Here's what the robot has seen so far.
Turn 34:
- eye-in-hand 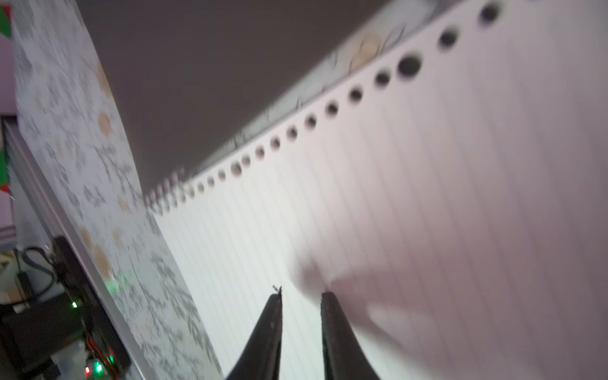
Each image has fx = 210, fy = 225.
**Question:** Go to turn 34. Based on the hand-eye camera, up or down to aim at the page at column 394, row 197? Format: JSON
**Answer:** {"answer": "up"}

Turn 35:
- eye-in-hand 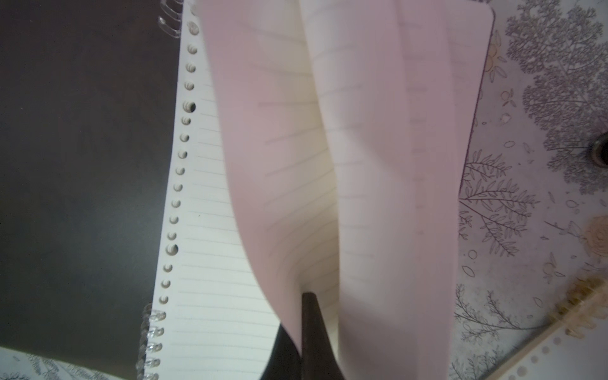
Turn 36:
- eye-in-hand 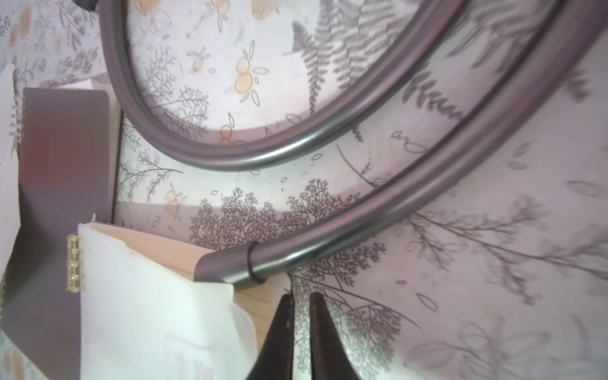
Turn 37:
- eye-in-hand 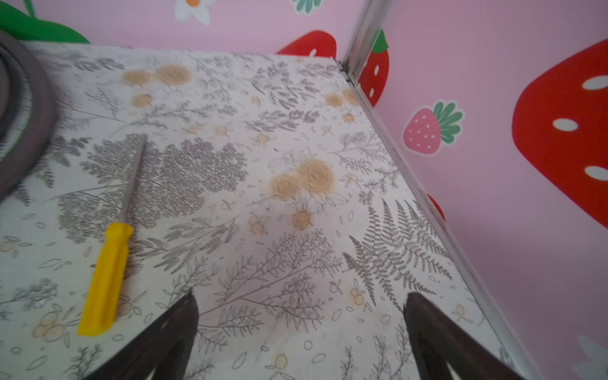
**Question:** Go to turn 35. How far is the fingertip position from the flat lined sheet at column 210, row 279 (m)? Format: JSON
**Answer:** {"answer_m": 0.075}

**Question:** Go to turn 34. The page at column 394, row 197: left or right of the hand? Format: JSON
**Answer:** {"answer": "right"}

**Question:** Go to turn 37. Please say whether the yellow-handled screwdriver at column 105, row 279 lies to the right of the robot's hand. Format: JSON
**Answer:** {"answer": false}

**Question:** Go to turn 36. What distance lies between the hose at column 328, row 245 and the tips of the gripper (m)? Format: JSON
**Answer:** {"answer_m": 0.032}

